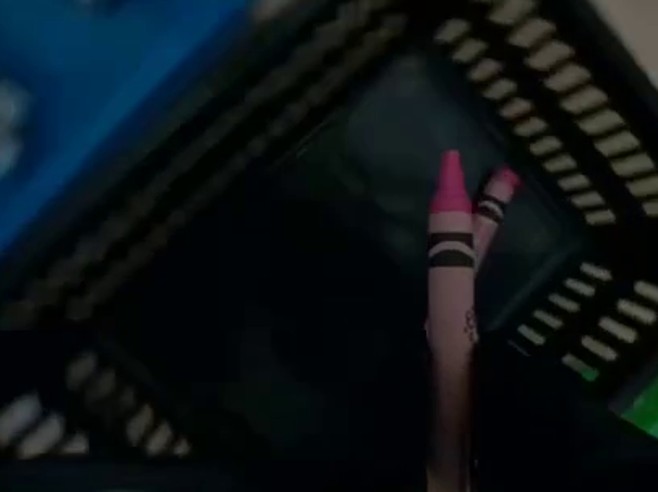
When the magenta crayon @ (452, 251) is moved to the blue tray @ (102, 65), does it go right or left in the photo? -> Left.
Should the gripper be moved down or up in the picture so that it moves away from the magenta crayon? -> Down.
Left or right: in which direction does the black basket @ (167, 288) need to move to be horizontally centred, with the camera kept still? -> Right.
